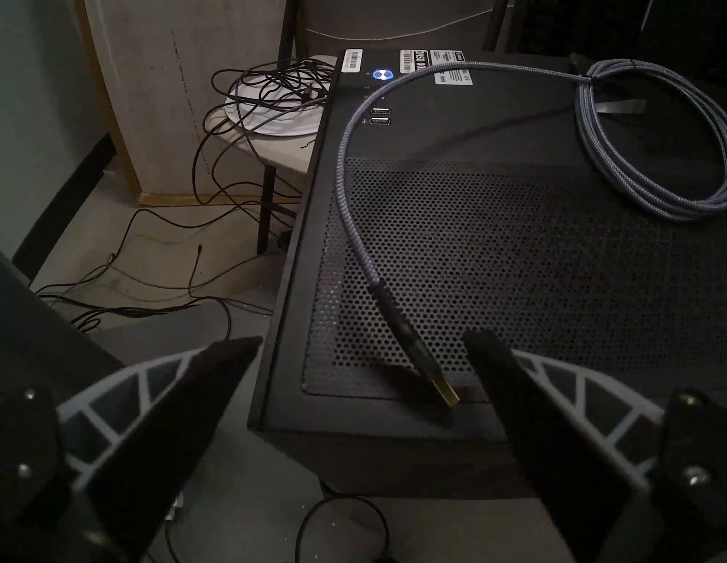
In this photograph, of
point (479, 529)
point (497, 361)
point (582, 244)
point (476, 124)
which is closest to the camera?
point (497, 361)

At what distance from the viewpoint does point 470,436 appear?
0.424 ft

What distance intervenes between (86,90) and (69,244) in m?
0.56

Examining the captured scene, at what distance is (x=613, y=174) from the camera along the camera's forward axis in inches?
7.71

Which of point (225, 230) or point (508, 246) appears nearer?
point (508, 246)

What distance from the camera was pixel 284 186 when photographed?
1.06m

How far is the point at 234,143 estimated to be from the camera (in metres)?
0.61

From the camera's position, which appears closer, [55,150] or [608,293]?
[608,293]

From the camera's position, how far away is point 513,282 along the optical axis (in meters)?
0.17

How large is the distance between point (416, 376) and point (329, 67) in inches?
32.95

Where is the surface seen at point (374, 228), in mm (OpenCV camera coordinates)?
(6, -28, 185)

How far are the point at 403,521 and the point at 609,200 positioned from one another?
58.8 centimetres

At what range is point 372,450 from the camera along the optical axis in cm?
14.5

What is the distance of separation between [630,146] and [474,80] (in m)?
0.13

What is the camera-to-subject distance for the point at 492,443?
5.15 inches

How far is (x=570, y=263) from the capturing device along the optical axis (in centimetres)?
16.9

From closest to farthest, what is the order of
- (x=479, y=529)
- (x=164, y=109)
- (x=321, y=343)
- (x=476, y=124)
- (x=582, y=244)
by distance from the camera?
(x=321, y=343), (x=582, y=244), (x=476, y=124), (x=479, y=529), (x=164, y=109)

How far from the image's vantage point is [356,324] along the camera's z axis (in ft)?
0.51

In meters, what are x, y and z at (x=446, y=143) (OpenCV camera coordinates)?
(0.055, -0.089, 0.224)

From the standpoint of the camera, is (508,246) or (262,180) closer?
(508,246)

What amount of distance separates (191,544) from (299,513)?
8.06 inches

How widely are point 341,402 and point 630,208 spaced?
0.19 m

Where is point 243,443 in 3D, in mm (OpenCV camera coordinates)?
(-226, 310, 669)
